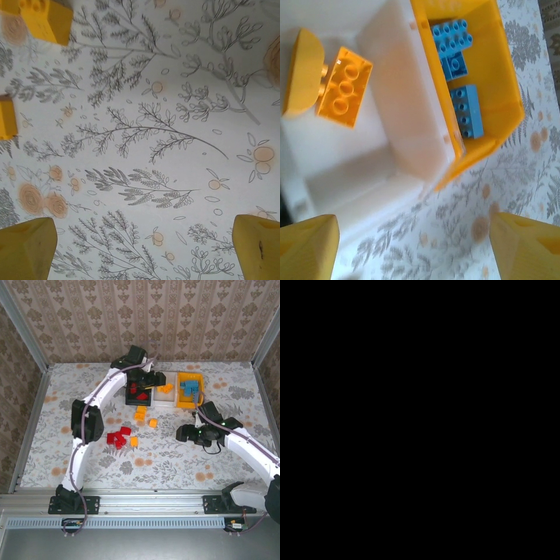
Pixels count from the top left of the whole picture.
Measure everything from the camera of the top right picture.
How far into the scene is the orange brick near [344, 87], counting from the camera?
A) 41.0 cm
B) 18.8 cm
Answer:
B
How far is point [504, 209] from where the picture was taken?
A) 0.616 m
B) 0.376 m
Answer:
B
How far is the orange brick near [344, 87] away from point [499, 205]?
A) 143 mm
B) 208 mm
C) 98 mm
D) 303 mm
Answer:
D
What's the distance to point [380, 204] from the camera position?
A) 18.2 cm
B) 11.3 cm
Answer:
A
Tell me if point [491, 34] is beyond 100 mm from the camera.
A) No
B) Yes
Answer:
B
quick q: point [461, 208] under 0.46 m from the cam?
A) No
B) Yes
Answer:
B
